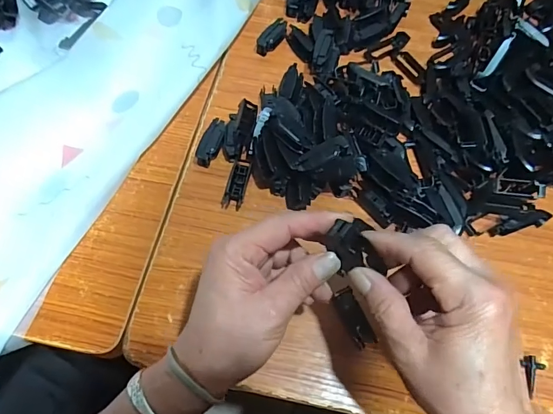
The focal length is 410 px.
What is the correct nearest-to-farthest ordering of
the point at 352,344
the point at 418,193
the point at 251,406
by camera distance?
the point at 352,344
the point at 418,193
the point at 251,406

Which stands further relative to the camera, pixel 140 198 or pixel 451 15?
pixel 451 15

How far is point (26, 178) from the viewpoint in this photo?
38.4 centimetres

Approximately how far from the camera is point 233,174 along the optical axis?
38.8cm

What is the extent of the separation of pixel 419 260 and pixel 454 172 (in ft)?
0.65

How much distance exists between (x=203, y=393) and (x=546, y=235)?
0.33 meters

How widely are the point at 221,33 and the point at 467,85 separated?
0.26 meters

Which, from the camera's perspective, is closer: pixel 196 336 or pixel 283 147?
pixel 196 336

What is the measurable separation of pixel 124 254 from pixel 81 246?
0.04 meters

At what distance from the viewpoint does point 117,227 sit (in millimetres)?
376

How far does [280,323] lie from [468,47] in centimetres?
39.5

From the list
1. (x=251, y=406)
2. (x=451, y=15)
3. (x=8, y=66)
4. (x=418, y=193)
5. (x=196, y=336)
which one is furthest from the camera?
(x=251, y=406)

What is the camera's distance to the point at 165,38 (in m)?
0.45

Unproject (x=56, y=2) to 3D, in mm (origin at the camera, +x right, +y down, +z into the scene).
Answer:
(-254, -236, 478)

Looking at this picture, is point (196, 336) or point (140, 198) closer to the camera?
point (196, 336)

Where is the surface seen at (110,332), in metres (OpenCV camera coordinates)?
(-0.134, 0.102, 0.335)

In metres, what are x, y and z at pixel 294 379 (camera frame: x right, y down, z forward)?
(0.014, 0.135, 0.324)

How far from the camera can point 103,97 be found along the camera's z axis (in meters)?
0.42

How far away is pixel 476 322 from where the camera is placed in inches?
8.43

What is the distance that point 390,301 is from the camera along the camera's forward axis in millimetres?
250

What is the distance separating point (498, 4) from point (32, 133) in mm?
534

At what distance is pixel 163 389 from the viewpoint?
0.818ft

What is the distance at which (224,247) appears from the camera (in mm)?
263
